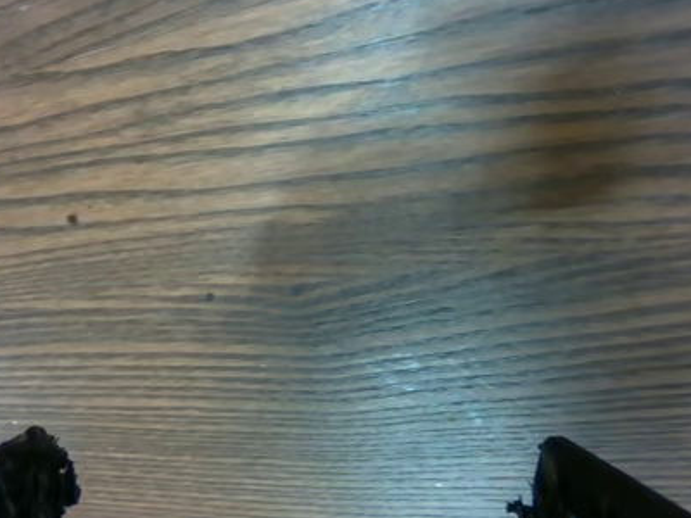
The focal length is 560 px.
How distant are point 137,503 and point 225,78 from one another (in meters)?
0.158

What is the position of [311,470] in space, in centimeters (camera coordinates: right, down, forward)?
(-1.1, 6.8, 18.0)

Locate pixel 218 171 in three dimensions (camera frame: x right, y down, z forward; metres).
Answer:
(-0.035, -0.024, 0.151)

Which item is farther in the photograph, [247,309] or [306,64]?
[247,309]

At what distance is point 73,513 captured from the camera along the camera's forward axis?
0.214 meters

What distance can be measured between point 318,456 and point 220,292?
61mm

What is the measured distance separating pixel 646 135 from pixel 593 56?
21 millimetres

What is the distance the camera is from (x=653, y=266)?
13.6 centimetres

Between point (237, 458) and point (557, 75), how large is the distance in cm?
14.7

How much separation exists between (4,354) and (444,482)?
157 millimetres

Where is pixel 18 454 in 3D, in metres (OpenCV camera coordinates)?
(-0.047, 0.028, 0.077)

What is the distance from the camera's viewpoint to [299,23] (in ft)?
0.437

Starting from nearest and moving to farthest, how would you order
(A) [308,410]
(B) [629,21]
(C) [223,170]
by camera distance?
(B) [629,21], (C) [223,170], (A) [308,410]

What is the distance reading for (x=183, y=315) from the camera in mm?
169

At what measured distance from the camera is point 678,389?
0.145 metres

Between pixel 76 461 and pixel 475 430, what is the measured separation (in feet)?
0.480

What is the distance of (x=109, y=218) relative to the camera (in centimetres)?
16.3

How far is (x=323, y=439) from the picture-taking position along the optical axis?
0.174 m

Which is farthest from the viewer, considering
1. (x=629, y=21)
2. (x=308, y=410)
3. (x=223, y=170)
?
(x=308, y=410)

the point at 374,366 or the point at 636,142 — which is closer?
the point at 636,142

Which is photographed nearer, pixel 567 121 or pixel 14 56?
pixel 567 121

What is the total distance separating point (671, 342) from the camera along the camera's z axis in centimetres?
14.2

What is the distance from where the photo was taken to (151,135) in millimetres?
151
